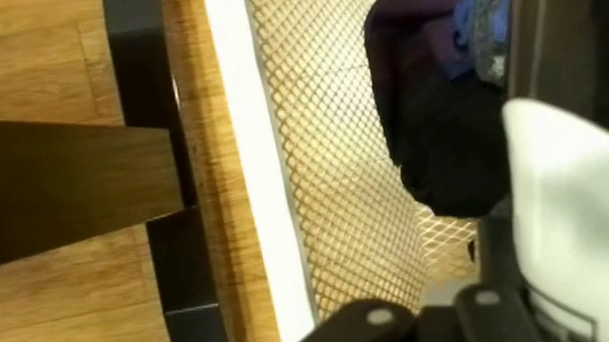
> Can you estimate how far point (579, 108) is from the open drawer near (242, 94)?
Estimated: 0.131 meters.
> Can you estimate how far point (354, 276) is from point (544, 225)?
Estimated: 0.153 meters.
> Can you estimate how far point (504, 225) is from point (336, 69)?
Estimated: 0.153 meters.
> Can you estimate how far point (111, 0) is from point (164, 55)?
Estimated: 0.101 meters.
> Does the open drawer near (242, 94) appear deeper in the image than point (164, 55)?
No
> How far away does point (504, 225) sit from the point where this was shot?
About 0.154 meters.
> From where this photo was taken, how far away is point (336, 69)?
I'd say 0.294 meters.
